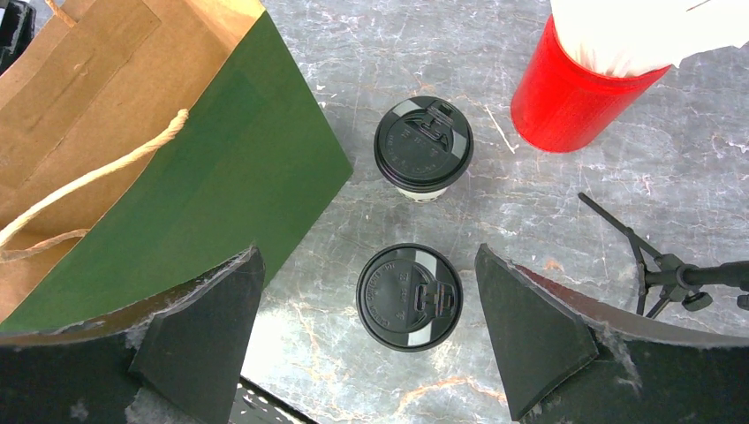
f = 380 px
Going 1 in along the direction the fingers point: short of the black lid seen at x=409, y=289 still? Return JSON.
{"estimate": true}

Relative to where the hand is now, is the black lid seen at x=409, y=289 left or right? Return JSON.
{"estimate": "right"}

